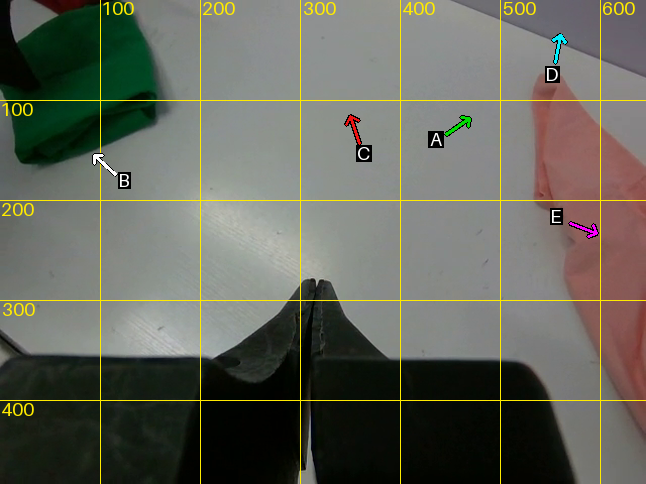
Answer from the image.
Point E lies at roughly 41.1 centimetres from the camera.
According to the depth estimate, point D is 52.1 centimetres from the camera.
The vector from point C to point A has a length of 15.3 centimetres.
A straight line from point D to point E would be 28.7 centimetres long.
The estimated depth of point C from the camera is 52.1 centimetres.
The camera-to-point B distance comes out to 53.7 centimetres.
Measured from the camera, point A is 50.6 centimetres away.
